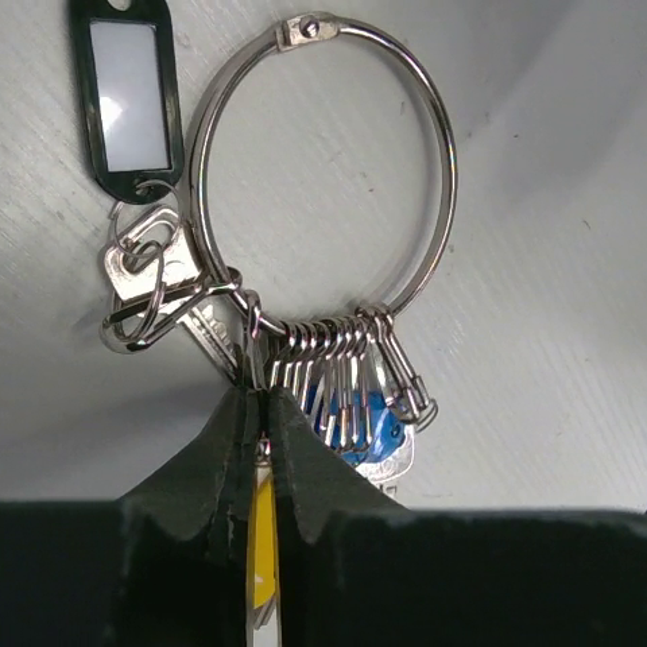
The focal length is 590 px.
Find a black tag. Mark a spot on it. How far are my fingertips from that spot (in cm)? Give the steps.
Where the fingertips would meet: pixel (265, 401), depth ≈ 14.9 cm
Black tag: pixel (134, 66), depth ≈ 12.9 cm
Ahead = object depth − fingertip depth = 12.9 − 14.9 = -2.0 cm
Right of the fingertips ≈ -2.9 cm
Down from the fingertips ≈ -7.6 cm
Straight-line distance = √(ahead² + right² + down²) = √((-2.0)² + (-2.9)² + (-7.6)²) = 8.4 cm
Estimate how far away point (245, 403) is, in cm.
12.8
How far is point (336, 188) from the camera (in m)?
0.164
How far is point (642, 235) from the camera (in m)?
0.244
